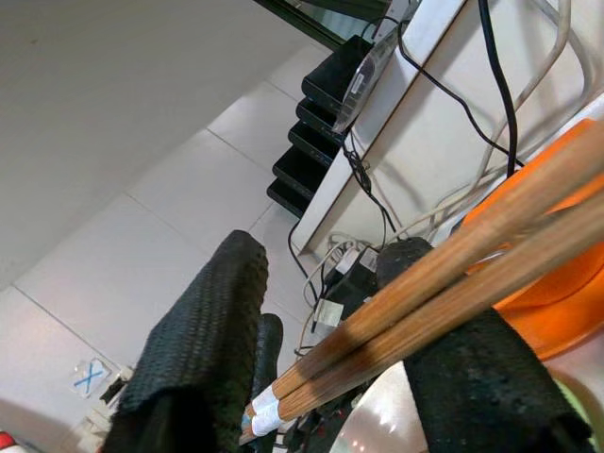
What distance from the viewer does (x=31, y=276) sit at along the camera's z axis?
747 mm

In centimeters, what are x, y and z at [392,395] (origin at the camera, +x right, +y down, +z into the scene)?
(7.6, 14.6, 32.0)

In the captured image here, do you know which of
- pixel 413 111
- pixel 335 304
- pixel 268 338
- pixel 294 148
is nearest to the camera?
pixel 268 338

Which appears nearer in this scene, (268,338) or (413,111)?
(268,338)

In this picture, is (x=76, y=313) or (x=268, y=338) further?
(x=76, y=313)

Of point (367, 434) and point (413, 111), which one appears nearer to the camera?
point (367, 434)

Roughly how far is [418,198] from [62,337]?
692 millimetres

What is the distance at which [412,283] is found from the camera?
0.219 ft

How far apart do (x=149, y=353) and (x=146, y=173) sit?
2.985 ft

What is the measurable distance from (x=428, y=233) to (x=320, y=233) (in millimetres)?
260

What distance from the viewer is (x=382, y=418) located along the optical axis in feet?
1.059

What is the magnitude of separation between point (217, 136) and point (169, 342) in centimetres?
97.1

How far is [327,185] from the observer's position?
0.651 meters

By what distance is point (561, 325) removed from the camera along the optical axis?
10.42 inches

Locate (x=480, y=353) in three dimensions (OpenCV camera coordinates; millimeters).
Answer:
(29, 21, 61)

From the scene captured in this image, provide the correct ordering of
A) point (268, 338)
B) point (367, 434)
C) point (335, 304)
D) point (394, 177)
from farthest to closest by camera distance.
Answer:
1. point (335, 304)
2. point (394, 177)
3. point (367, 434)
4. point (268, 338)

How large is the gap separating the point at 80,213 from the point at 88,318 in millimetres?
235

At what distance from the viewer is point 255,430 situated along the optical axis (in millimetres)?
131

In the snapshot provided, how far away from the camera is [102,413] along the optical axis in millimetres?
661

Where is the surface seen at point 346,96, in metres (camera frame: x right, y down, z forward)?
(0.053, -0.151, 0.450)

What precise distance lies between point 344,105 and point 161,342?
43.4 centimetres

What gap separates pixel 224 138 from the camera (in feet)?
3.222

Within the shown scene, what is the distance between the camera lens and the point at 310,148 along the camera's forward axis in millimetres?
704
